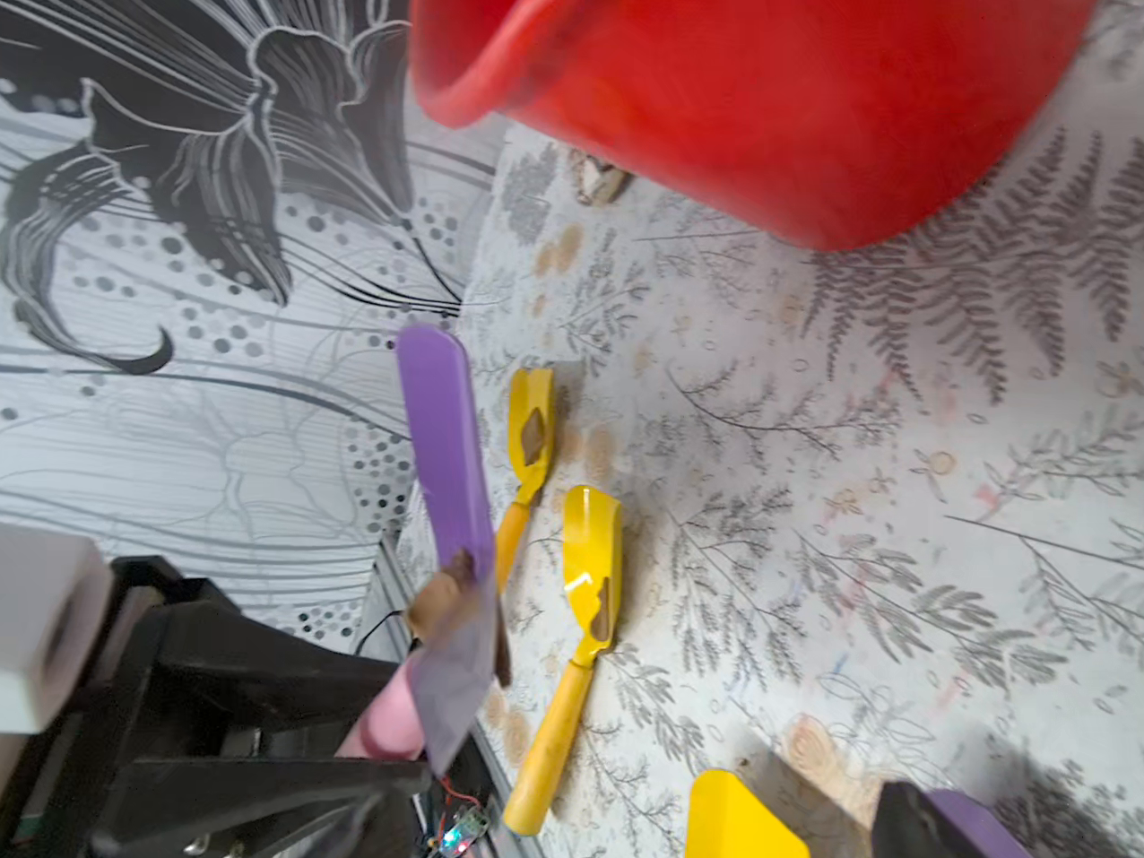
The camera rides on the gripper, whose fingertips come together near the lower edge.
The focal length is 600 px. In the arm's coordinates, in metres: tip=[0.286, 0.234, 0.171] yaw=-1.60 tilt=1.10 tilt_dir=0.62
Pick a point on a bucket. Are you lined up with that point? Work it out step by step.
Bucket: pixel (767, 73)
Going straight down, the gripper lands at: (1029, 757)
Error right in the picture: about 0.005 m (measured in the arm's xy plane; from this camera angle, the point appears left of the landing spot)
Error up in the picture: about 0.171 m
Picture right, in the arm's axes = (cos(yaw), sin(yaw)) = (cos(-1.60), sin(-1.60)) = (-0.029, -1.000)
Picture up, in the arm's axes = (-sin(yaw), cos(yaw)) = (1.000, -0.029)
Move = error right * picture right + error up * picture up = 0.005 * (-0.029, -1.000) + 0.171 * (1.000, -0.029) = (0.171, -0.010) m
New position = tip + move = (0.286, 0.234) + (0.171, -0.010) = (0.457, 0.224) m
Distance to move = sqrt(0.171^2 + (-0.010)^2) = 0.171 m
Lined up (within 0.02 m)? 0.171 >= 0.02, so no
